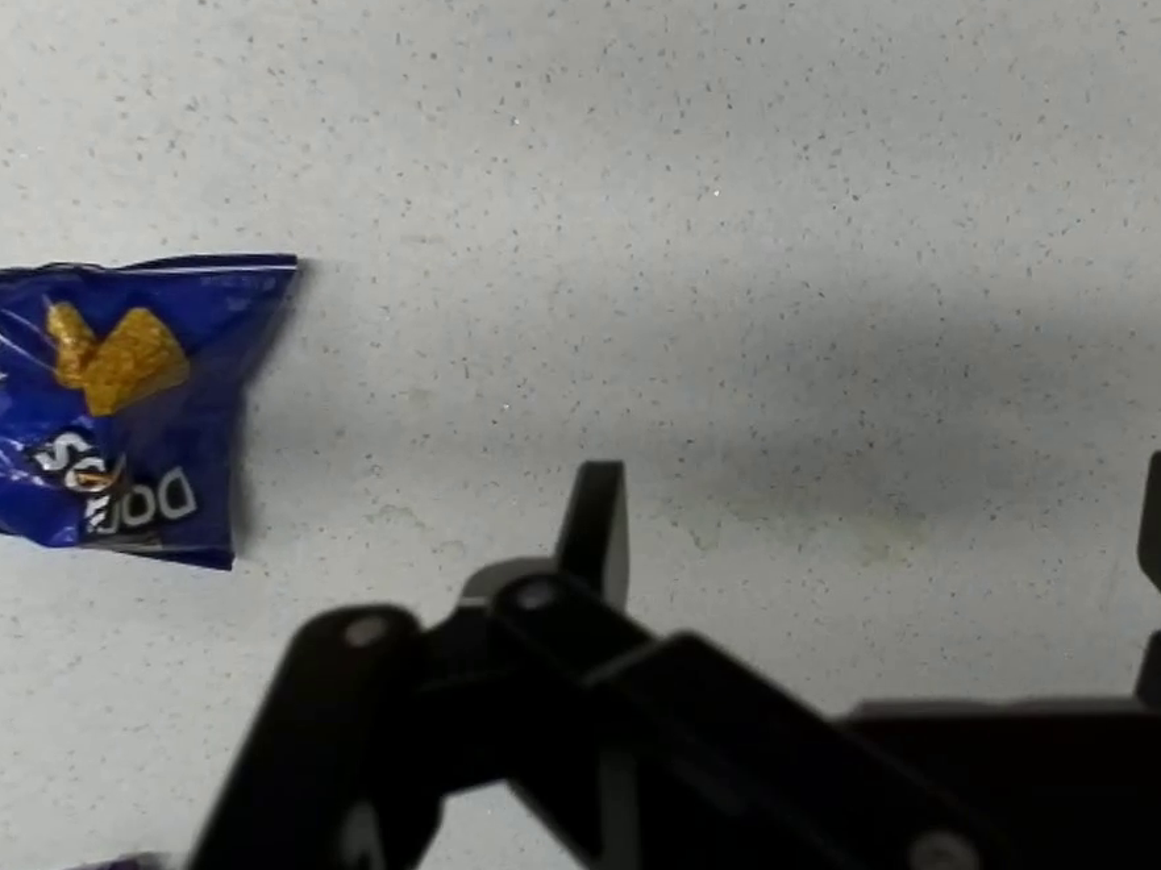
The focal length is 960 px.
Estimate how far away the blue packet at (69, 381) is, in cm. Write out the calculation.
Real size ≈ 10.9 cm
Edge pixels: (48, 547), (85, 263)
Size in pixels = √((85 − 48)² + (547 − 263)²) = 286 px
Distance = focal length × real size ÷ size in pixels = 960 × 10.9 ÷ 286 = 36.6 cm
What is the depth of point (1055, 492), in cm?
49.3
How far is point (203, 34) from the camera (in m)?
0.374
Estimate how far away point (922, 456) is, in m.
0.477
